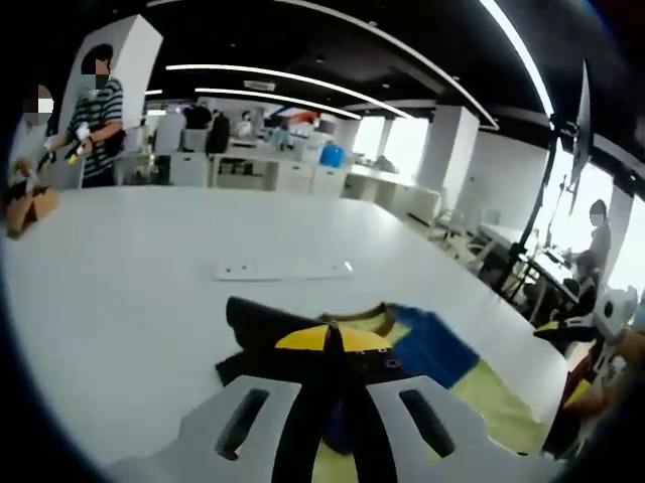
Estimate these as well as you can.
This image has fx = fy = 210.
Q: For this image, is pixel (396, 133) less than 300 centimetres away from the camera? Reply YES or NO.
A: NO
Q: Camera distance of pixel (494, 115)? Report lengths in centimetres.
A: That's 280.2 centimetres.
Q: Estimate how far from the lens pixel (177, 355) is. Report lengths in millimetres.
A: About 191 millimetres from the camera.
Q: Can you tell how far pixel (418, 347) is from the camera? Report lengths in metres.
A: It's 0.300 metres away.
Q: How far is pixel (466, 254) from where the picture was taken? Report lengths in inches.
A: Around 92.7 inches.
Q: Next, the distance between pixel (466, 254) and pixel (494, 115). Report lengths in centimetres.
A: That's roughly 310.7 centimetres.
